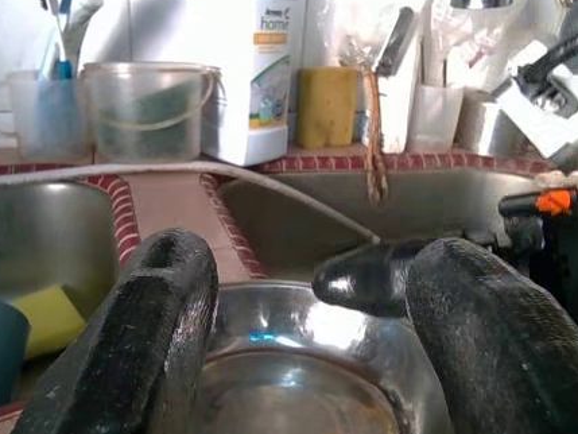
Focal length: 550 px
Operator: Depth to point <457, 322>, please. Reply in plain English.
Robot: Maybe 8.4 cm.
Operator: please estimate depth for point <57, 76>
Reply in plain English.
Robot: It's roughly 49.2 cm from the lens.
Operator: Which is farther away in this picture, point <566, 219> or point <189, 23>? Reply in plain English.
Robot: It's point <189, 23>.
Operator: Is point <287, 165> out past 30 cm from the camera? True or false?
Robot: true
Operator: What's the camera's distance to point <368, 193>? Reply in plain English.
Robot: That's 62.4 cm.
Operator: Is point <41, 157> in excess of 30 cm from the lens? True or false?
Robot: true
